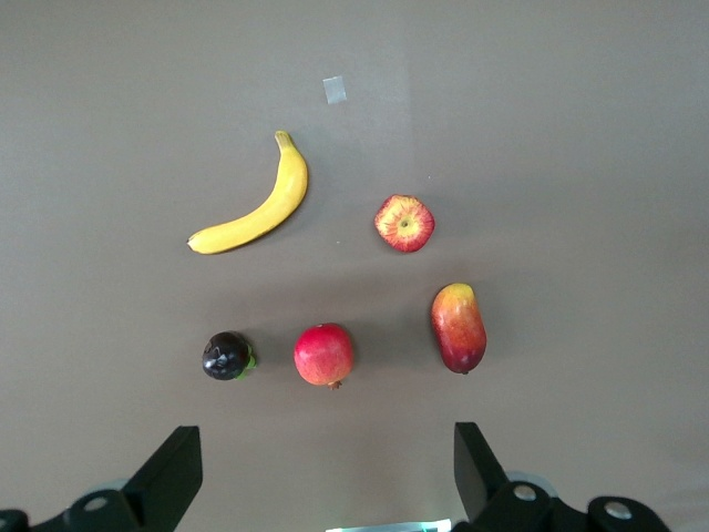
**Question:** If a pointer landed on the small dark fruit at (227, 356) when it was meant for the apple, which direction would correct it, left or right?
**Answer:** Right

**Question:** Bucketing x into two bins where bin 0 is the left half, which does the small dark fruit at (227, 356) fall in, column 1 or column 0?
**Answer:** Column 0

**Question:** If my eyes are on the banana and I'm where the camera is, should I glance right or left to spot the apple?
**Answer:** Right

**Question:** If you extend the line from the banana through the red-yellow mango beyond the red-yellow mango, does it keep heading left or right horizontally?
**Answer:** Right

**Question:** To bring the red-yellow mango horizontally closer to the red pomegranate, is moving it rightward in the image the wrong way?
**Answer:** Yes

